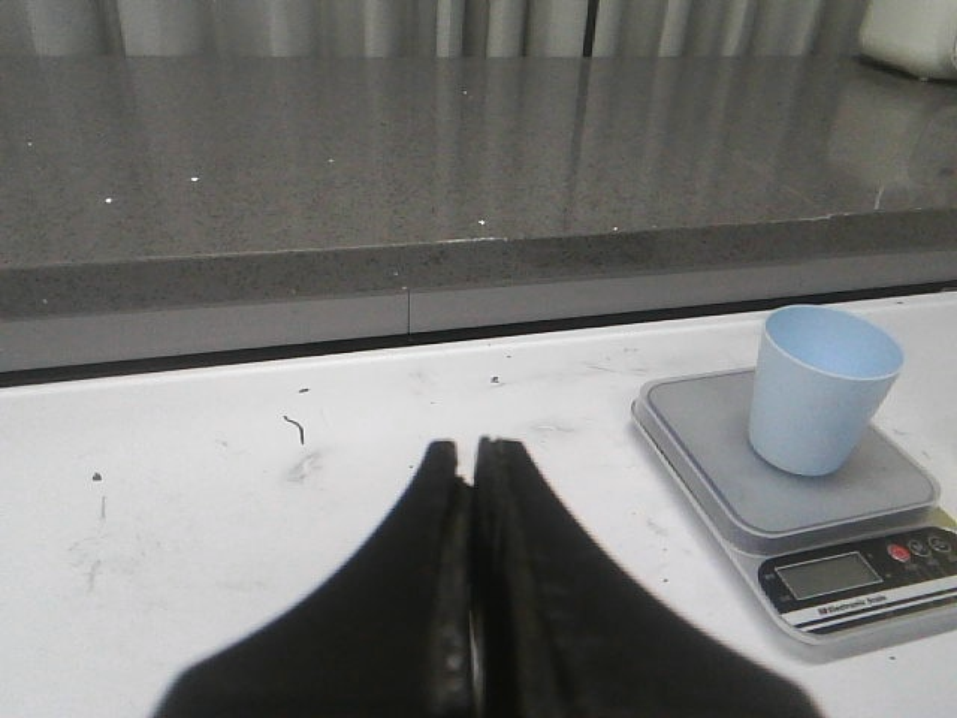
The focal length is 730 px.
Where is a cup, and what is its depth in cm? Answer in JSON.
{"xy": [809, 410], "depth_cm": 40.9}
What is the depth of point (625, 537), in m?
0.444
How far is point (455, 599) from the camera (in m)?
0.080
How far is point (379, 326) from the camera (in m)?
0.598
